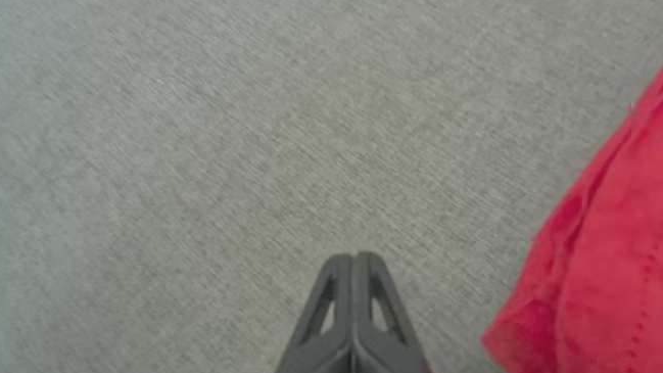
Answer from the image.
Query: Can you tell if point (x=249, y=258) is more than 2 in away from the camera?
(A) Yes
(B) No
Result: (A)
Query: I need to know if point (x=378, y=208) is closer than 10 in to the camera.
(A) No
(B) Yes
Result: (B)
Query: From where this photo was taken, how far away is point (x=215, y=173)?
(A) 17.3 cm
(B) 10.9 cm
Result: (A)
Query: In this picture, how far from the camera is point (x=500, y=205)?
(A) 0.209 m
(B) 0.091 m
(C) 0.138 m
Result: (C)
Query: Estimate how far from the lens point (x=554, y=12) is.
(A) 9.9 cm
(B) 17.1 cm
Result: (B)
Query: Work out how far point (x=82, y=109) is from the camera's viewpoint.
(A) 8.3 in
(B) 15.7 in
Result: (A)
